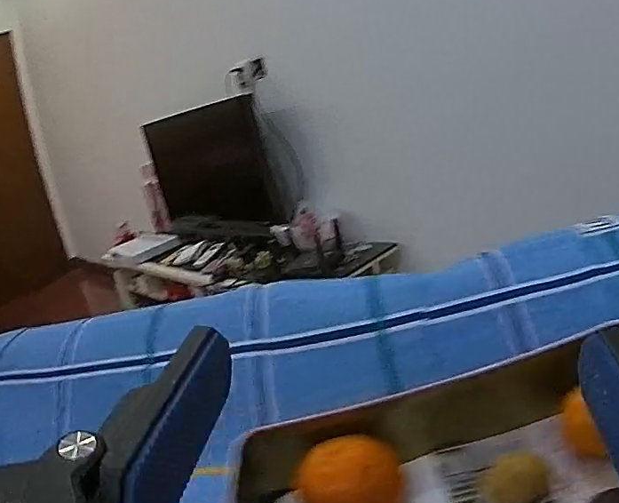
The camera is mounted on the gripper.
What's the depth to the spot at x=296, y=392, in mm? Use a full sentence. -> The depth of the spot at x=296, y=392 is 314 mm.
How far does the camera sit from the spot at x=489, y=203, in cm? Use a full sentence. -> Measured from the camera, the spot at x=489, y=203 is 133.8 cm away.
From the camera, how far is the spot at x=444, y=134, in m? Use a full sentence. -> The depth of the spot at x=444, y=134 is 1.361 m.
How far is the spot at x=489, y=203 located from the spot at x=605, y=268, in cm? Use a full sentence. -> The 3D distance between the spot at x=489, y=203 and the spot at x=605, y=268 comes to 109.9 cm.
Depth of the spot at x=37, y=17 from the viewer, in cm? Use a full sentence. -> Measured from the camera, the spot at x=37, y=17 is 340.7 cm away.
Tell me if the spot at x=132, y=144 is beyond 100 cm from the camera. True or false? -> True.
